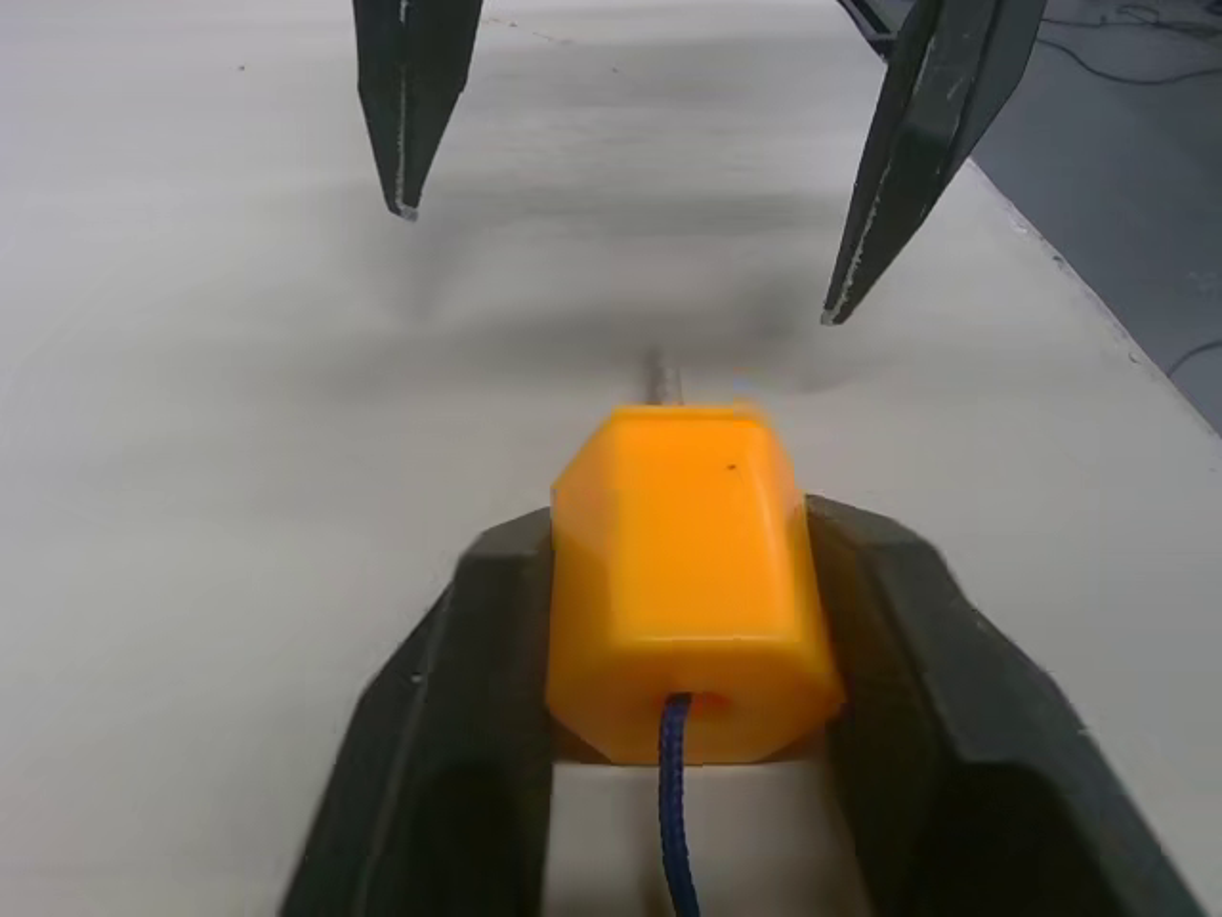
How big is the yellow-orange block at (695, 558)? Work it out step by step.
Actual span ≈ 4.1 cm
Edge pixels: (695, 407), (695, 763)
Apparent span = 763 - 407 = 356 px
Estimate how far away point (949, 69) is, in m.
0.102
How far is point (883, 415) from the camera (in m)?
0.123
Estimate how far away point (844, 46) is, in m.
0.238
